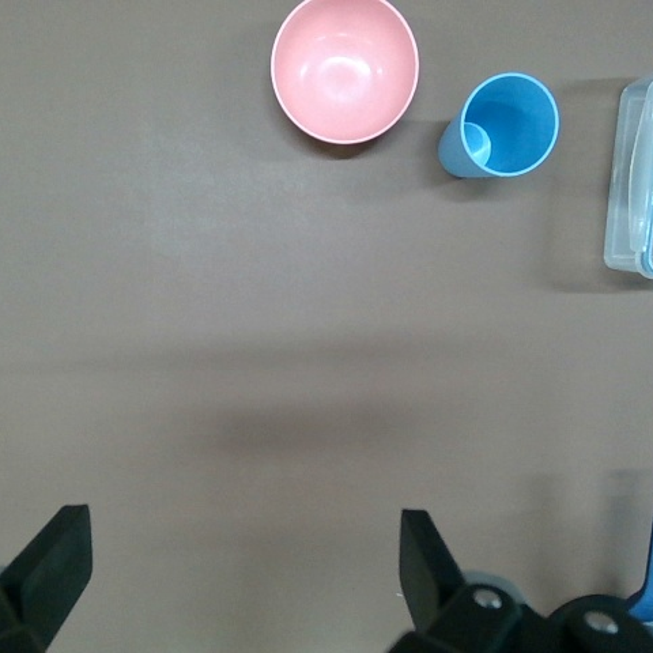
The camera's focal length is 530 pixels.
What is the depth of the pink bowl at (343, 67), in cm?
48.7
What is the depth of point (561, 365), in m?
0.57
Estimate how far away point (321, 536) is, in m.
0.60
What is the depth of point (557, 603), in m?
0.61
